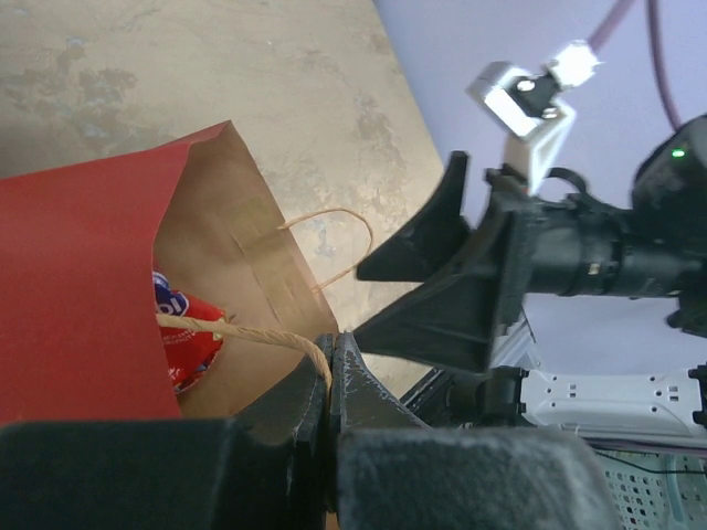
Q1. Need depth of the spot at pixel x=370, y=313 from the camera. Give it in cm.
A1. 63.8 cm.

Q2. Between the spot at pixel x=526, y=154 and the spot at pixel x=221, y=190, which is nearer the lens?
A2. The spot at pixel x=526, y=154.

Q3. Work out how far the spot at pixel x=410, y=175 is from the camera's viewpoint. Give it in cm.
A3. 76.9 cm.

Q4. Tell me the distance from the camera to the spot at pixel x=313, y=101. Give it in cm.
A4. 65.6 cm.

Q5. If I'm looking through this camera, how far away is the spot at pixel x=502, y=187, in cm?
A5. 24.1 cm.

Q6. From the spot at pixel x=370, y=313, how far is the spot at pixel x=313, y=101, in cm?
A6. 33.4 cm.

